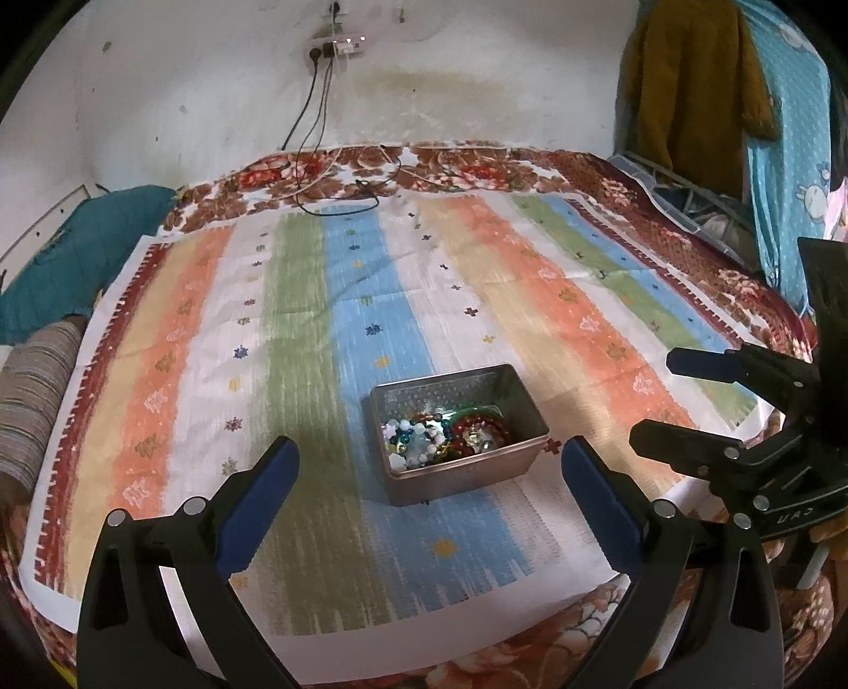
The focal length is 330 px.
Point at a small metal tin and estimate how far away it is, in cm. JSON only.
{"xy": [498, 386], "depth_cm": 33.5}
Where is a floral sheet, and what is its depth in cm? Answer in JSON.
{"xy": [252, 328], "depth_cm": 41.5}
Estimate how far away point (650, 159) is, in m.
0.93
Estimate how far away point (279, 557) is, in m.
0.21
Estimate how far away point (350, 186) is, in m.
0.80
